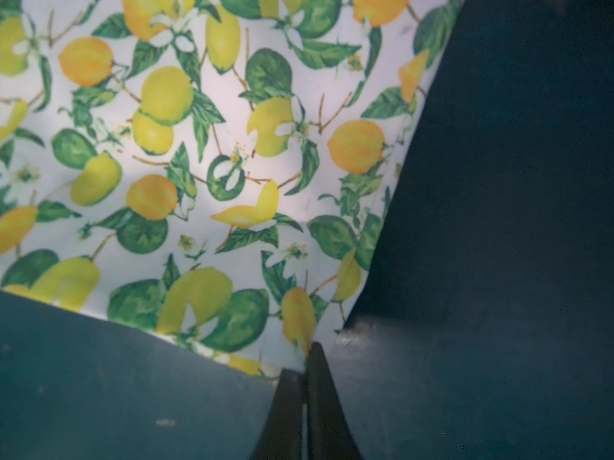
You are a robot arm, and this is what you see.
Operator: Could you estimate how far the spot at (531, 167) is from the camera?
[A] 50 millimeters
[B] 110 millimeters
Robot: [B] 110 millimeters
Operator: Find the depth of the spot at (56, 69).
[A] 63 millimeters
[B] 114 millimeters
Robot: [B] 114 millimeters
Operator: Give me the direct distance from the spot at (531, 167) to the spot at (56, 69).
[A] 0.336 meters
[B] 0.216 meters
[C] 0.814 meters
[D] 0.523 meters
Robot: [B] 0.216 meters
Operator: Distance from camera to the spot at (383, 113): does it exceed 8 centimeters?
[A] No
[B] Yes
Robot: [B] Yes
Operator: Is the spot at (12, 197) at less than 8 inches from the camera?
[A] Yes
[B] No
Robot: [A] Yes
